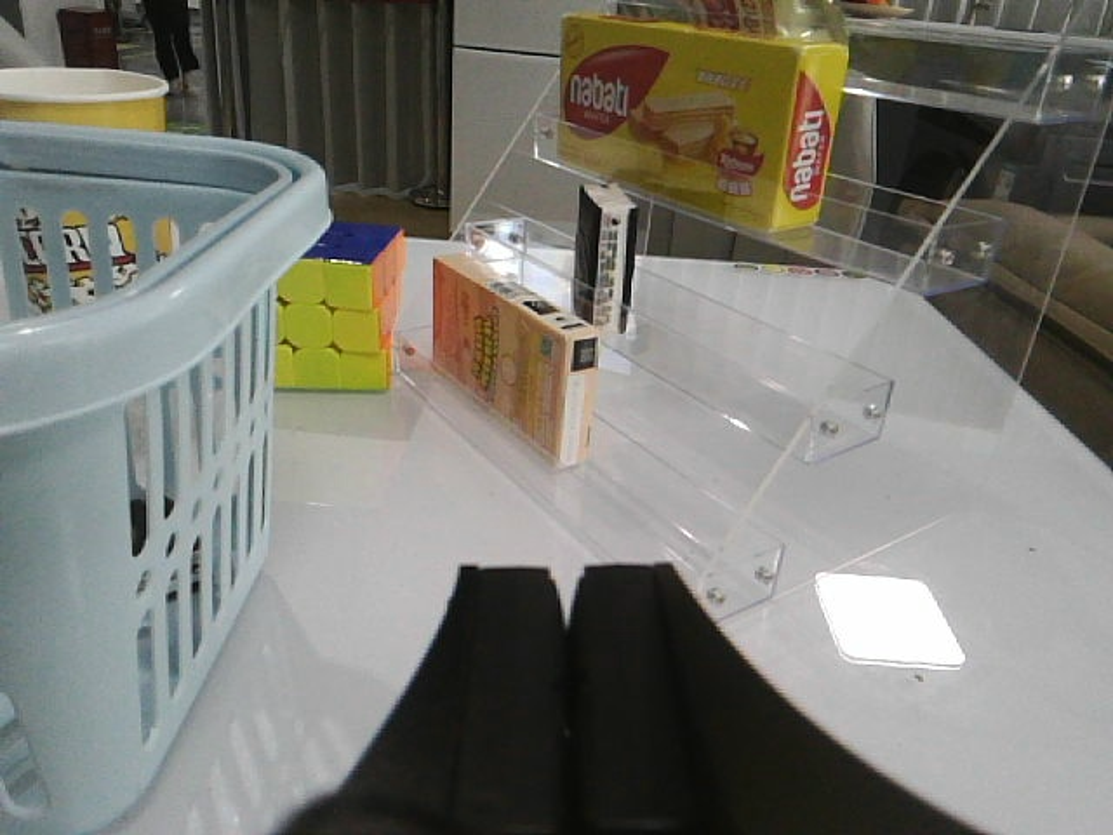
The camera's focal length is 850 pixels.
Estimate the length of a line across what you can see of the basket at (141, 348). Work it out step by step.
True size ≈ 23.8 cm
Opposite edges: (166, 134), (166, 757)
Size in the image = 757 - 134 = 623 px
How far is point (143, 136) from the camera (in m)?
0.354
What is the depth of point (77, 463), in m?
0.200
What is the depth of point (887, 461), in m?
0.536
